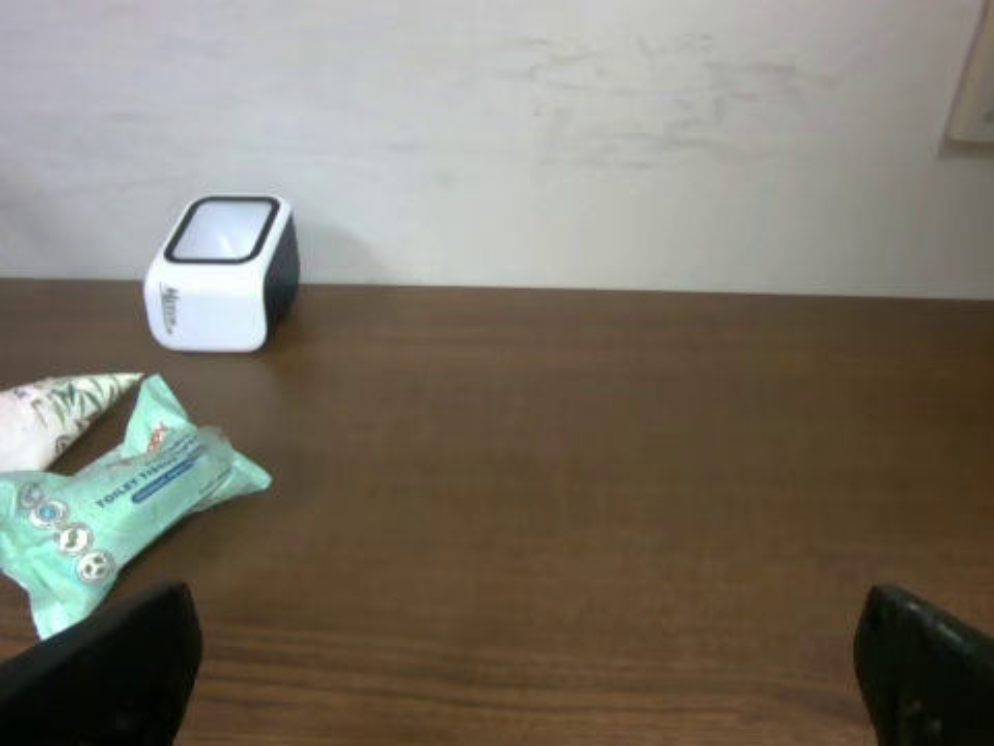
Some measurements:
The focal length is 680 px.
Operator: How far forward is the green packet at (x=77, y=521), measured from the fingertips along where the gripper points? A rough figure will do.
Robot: 16 cm
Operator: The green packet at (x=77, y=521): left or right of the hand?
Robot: left
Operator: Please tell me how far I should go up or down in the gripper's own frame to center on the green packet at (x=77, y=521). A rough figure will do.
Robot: down 11 cm
